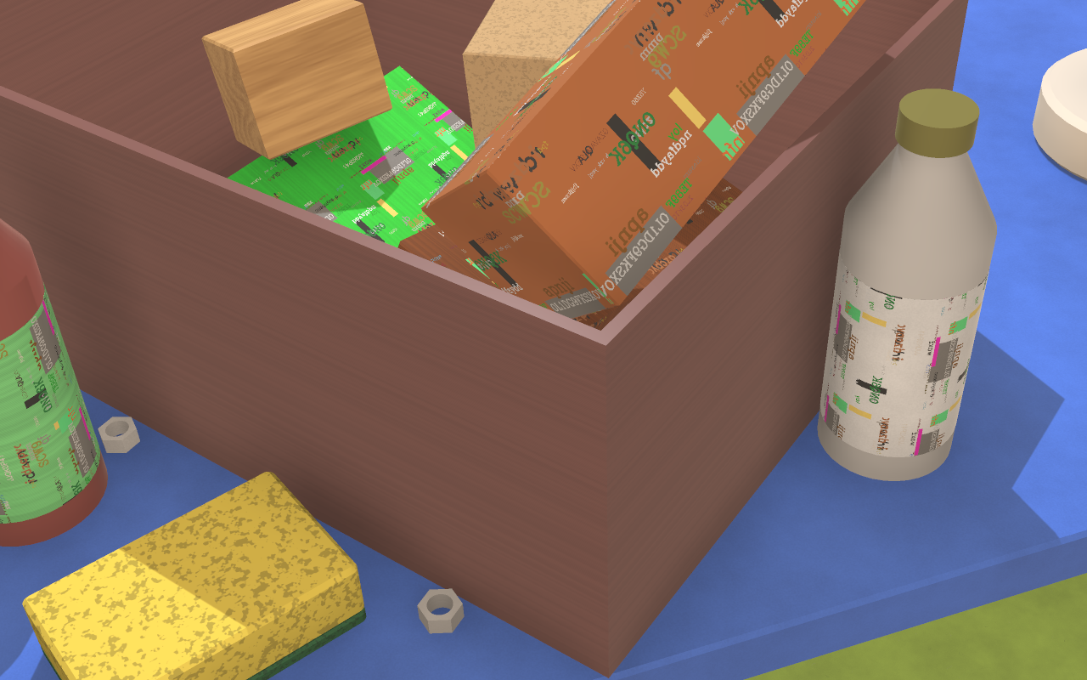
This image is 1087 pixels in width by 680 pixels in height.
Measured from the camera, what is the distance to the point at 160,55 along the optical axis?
2.469 feet

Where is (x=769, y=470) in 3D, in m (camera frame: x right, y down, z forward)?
(0.102, 0.059, 0.614)

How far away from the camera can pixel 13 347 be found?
542 millimetres

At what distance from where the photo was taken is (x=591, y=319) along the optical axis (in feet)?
1.783

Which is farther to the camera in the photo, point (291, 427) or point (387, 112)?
point (387, 112)

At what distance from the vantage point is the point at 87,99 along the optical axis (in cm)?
72.2

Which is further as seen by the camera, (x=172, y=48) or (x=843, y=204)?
(x=172, y=48)

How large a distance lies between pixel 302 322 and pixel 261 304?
2.2cm

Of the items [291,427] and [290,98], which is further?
[290,98]

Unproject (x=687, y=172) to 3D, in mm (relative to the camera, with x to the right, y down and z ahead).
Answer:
(51, -60, 487)

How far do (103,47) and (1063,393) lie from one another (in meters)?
0.517

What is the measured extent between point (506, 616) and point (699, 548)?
86 millimetres

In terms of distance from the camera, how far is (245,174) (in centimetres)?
69.3

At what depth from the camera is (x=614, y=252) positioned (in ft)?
1.544

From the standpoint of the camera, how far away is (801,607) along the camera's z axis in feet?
1.828

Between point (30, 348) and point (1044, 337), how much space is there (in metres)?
0.476

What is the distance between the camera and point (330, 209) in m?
0.700

